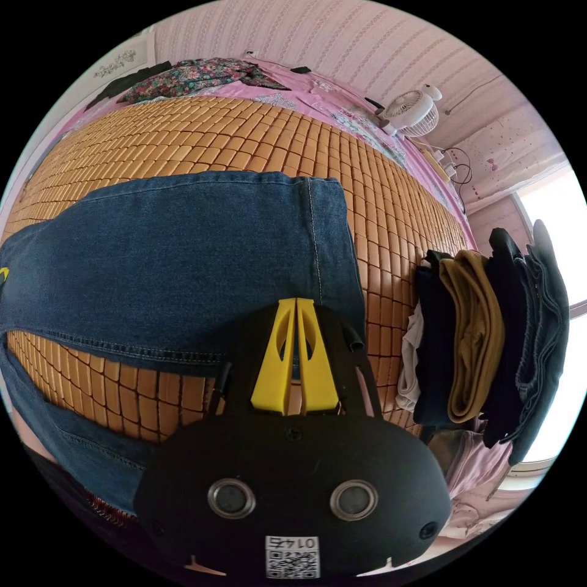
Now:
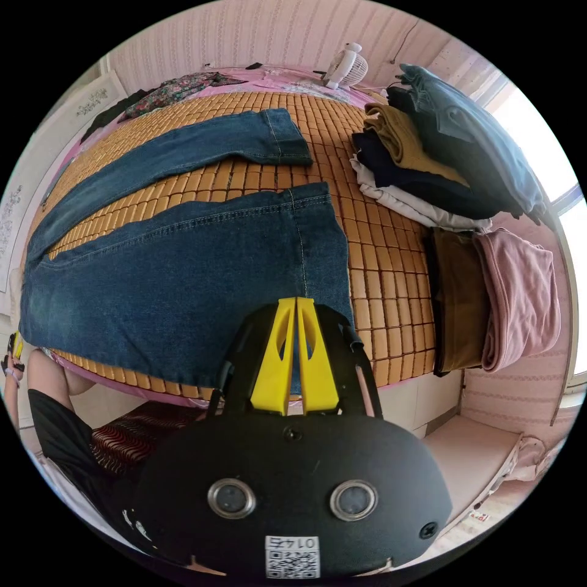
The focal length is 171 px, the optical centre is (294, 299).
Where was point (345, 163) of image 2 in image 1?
[396, 342]
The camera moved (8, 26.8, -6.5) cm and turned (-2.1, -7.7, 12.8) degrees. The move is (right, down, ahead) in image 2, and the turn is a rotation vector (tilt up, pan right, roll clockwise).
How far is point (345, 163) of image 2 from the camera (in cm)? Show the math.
In image 1: (396, 342)
Lens distortion: too large to triangulate
Depth ≈ 25.2 cm
